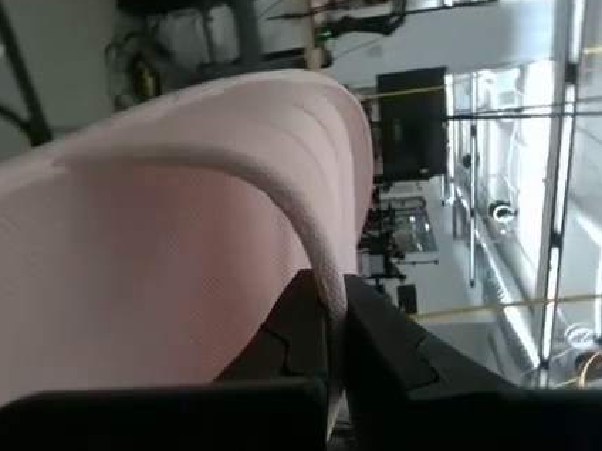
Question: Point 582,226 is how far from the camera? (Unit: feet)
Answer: 11.3

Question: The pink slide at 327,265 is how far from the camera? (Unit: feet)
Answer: 0.3

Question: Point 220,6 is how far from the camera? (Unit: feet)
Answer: 8.0

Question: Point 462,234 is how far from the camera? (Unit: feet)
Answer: 13.6

